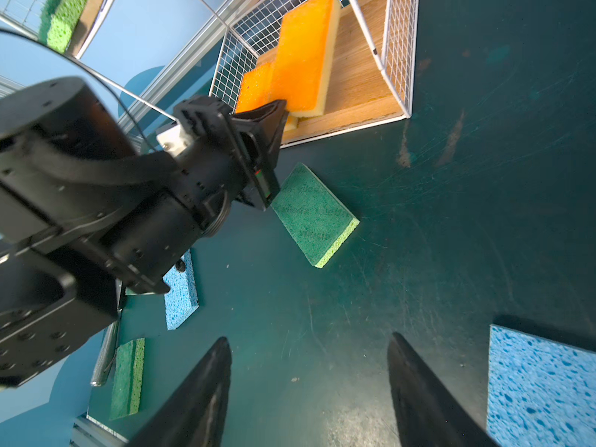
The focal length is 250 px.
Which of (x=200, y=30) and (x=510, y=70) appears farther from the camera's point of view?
(x=200, y=30)

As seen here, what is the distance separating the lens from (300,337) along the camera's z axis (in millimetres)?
302

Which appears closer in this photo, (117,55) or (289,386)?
(289,386)

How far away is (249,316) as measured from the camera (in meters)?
0.361

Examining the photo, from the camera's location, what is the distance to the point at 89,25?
22.9 cm

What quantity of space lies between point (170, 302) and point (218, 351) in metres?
0.448

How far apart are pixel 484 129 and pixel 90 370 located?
0.964 metres

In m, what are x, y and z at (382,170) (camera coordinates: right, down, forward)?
(0.095, -0.057, 0.279)

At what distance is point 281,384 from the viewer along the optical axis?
0.305 meters

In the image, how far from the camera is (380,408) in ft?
0.768

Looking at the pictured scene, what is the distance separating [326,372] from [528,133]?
0.922 feet

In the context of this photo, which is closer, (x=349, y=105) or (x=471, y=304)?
(x=471, y=304)

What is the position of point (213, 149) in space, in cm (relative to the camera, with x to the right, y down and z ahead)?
(-6.7, -5.5, 19.9)

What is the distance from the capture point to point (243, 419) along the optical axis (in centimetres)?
32.9

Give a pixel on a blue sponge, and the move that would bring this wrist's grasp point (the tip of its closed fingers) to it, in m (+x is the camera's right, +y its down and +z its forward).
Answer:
(563, 387), offset (0.164, 0.050, 0.062)

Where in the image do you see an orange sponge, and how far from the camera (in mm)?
(304, 57), 257 mm

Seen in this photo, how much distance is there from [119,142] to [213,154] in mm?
68

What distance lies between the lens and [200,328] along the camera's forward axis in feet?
1.394

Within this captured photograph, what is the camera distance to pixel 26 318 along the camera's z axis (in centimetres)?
14.1
